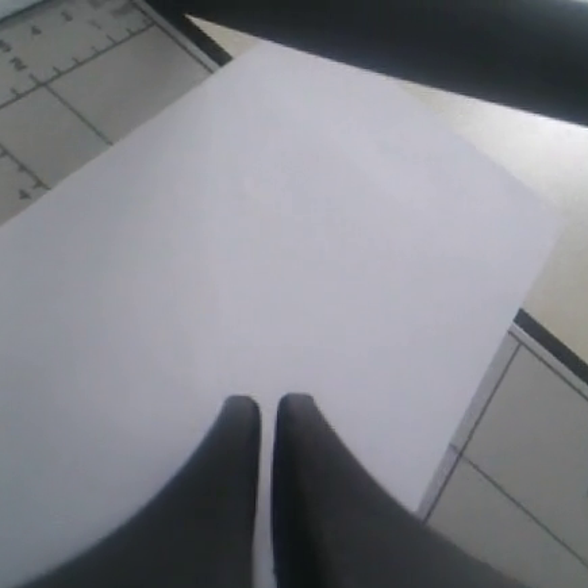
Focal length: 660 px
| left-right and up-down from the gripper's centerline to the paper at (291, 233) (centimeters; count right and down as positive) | (+0.1, -2.7) |
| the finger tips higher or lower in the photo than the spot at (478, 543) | higher |
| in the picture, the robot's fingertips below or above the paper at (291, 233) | below |
